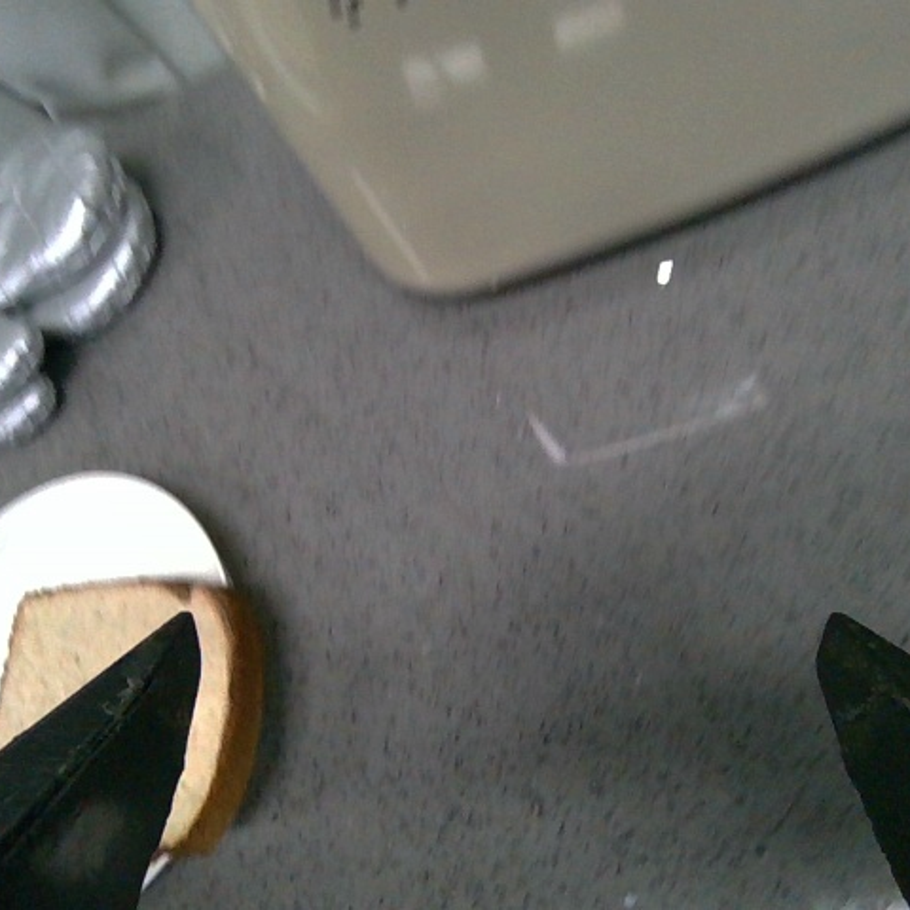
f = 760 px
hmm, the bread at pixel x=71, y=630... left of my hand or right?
Left
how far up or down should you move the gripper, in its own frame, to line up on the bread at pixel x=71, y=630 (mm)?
141 mm down
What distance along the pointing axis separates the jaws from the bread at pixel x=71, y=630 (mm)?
153 mm
